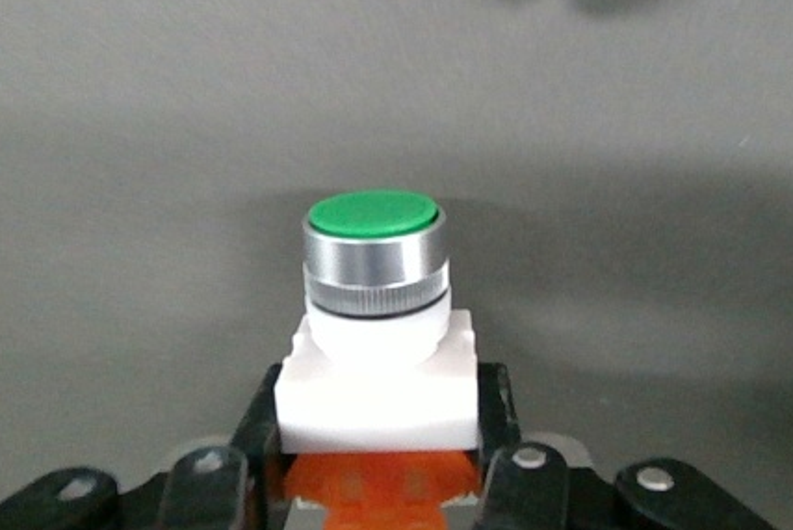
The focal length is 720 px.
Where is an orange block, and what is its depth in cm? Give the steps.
Position in the image: (377, 495)
Edges: (288, 498), (470, 494)
Size in the image = √((470 - 288)² + (498 - 494)²) = 182 px
True size ≈ 3.4 cm
Distance = focal length · true size / size in the image = 720 · 3.4 / 182 = 13.5 cm
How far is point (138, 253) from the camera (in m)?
0.17
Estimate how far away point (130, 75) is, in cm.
16.4
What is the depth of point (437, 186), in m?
0.17
